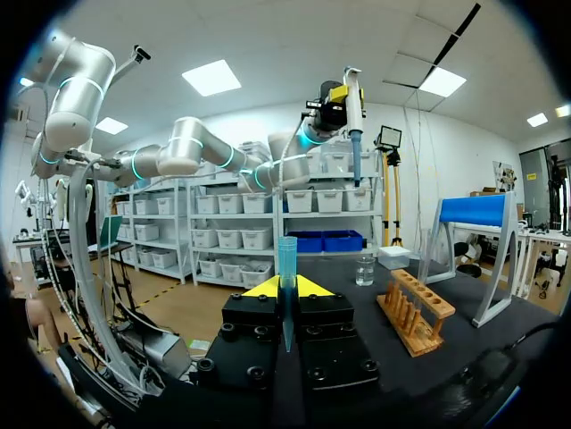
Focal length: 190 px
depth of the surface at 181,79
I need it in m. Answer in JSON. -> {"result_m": 1.7}
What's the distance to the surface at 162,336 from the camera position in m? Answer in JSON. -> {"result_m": 0.6}
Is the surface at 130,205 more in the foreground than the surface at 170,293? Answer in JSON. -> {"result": false}
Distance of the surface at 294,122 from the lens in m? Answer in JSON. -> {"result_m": 2.6}
